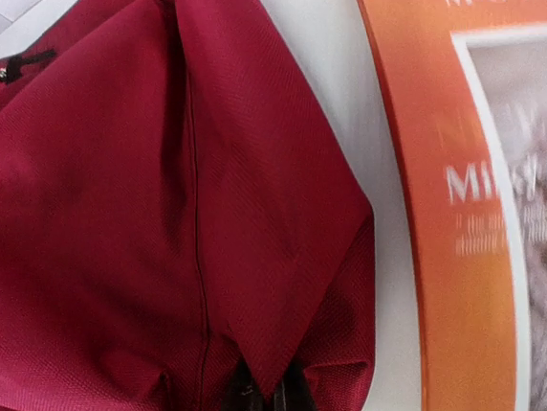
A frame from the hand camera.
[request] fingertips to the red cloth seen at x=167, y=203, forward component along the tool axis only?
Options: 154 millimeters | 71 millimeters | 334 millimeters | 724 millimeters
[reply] 71 millimeters
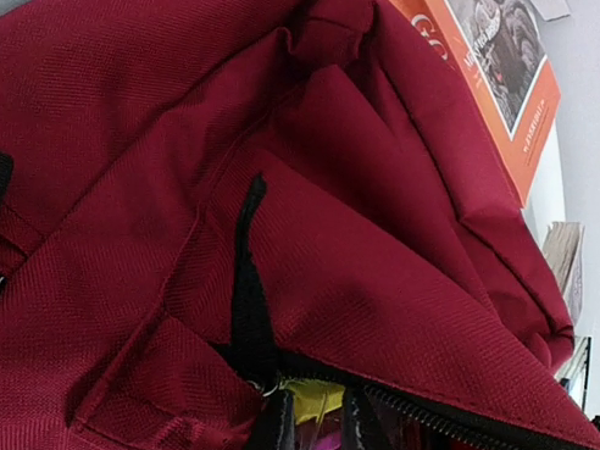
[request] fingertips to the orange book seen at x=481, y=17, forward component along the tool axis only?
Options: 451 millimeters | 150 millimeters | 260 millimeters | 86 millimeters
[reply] 260 millimeters
